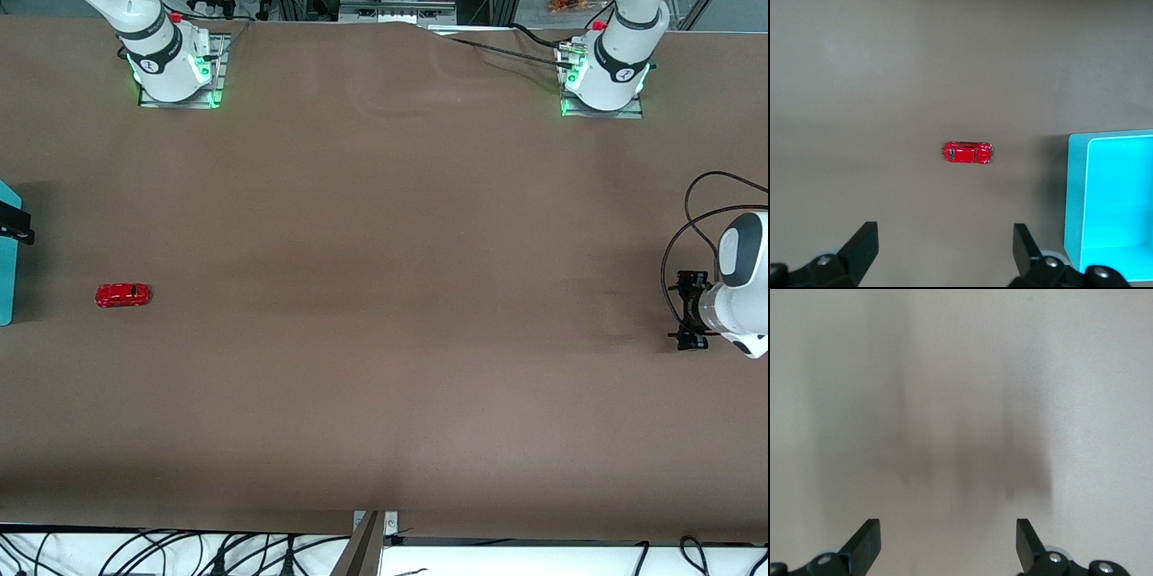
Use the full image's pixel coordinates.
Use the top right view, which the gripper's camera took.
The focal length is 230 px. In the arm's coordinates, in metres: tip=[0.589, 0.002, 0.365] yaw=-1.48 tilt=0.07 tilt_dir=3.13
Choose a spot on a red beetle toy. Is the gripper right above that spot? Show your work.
Red beetle toy: pixel (968, 152)
Going straight down, the gripper lands at: (957, 140)
Gap right in the image ~ 0.023 m
Gap up in the image ~ -0.023 m
Image right, in the arm's axes = (cos(yaw), sin(yaw)) = (cos(-1.48), sin(-1.48)) = (0.091, -0.996)
Image up, in the arm's axes = (-sin(yaw), cos(yaw)) = (0.996, 0.091)
Move = gap right * image right + gap up * image up = 0.023 * (0.091, -0.996) + (-0.023) * (0.996, 0.091) = (-0.021, -0.025) m
Goal = tip + move = (0.589, 0.002) + (-0.021, -0.025) = (0.568, -0.023) m
Length of the move = sqrt((-0.021)**2 + (-0.025)**2) = 0.033 m
Lined up (within 0.02 m)? 0.033 >= 0.02, so no
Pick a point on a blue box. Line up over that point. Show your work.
Blue box: pixel (1076, 197)
Going straight down, the gripper lands at: (957, 140)
Gap right in the image ~ 0.260 m
Gap up in the image ~ -0.124 m
Image right, in the arm's axes = (cos(yaw), sin(yaw)) = (cos(-1.48), sin(-1.48)) = (0.091, -0.996)
Image up, in the arm's axes = (-sin(yaw), cos(yaw)) = (0.996, 0.091)
Move = gap right * image right + gap up * image up = 0.260 * (0.091, -0.996) + (-0.124) * (0.996, 0.091) = (-0.100, -0.270) m
Goal = tip + move = (0.589, 0.002) + (-0.100, -0.270) = (0.489, -0.268) m
Length of the move = sqrt((-0.100)**2 + (-0.270)**2) = 0.288 m
Lined up already (within 0.02 m)? 0.288 >= 0.02, so no
